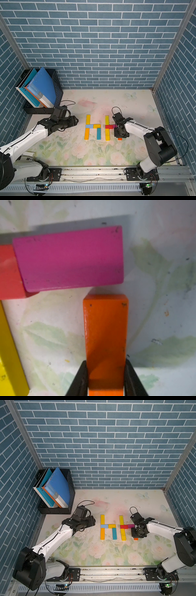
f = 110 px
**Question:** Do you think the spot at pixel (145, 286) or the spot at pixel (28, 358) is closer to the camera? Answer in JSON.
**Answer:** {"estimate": "spot at pixel (145, 286)"}

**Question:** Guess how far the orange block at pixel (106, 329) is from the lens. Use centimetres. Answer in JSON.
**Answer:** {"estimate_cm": 6.9}

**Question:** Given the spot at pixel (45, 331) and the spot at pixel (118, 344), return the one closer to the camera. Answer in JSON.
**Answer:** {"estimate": "spot at pixel (118, 344)"}

